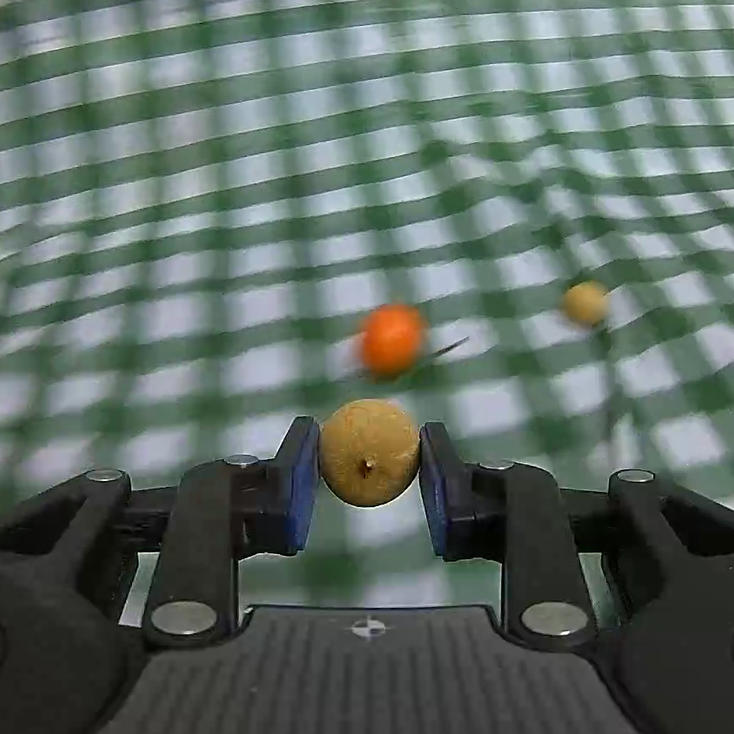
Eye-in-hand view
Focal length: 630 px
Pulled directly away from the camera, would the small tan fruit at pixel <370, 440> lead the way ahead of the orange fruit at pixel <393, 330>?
No
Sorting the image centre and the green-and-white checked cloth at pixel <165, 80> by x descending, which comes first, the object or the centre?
The centre
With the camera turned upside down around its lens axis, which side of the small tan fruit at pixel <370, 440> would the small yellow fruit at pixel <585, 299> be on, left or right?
Left
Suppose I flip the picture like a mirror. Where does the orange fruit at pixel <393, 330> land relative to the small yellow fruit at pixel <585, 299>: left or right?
Right
